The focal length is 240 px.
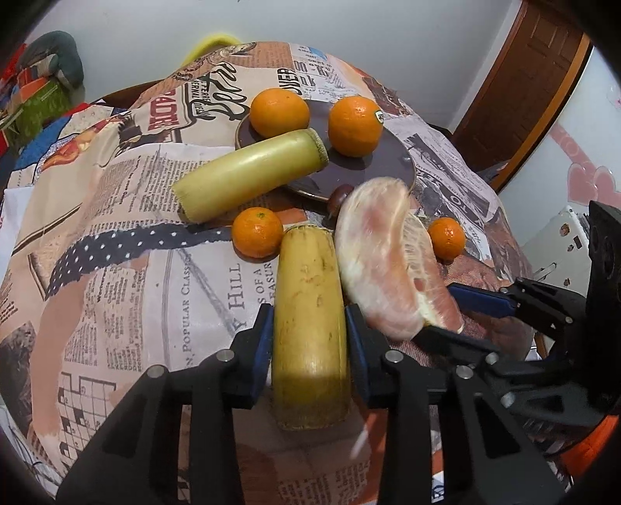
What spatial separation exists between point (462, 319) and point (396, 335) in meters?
0.06

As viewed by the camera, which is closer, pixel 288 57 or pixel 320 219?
pixel 320 219

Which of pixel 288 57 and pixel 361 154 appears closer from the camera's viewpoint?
pixel 361 154

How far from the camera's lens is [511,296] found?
0.411 ft

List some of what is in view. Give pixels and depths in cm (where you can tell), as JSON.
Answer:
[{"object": "wooden door", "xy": [528, 86]}, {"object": "newspaper-print cloth", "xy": [155, 272], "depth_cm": 12.2}, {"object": "dark plate", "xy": [384, 163], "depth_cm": 24.6}]

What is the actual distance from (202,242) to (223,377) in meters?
0.10

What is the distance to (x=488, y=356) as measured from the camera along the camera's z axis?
0.09 metres

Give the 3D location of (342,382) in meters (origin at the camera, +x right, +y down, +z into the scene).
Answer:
(0.013, 0.054, 0.087)

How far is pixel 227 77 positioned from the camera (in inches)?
13.08

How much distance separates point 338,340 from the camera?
98mm

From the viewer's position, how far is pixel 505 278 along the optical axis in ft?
0.62

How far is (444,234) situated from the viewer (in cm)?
17.6

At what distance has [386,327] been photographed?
0.12m

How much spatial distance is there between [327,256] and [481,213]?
300mm

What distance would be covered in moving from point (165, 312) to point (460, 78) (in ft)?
7.99

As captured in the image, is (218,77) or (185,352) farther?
(218,77)

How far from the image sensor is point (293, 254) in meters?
0.12

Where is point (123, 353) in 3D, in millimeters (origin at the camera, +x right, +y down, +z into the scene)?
(-104, 57, 92)
